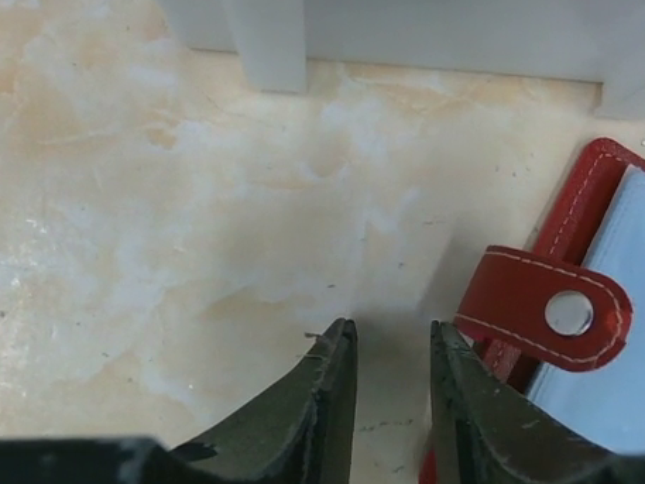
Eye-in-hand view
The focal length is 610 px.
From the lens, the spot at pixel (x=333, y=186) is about 6.2 inches away.
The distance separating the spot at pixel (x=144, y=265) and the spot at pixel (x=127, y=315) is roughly 0.5 inches.
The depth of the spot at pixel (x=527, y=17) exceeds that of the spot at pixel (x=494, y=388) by 1.0 inches.
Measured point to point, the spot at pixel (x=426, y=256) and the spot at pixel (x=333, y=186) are 1.2 inches apart.
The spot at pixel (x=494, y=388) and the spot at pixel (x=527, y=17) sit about 3.0 inches from each other.
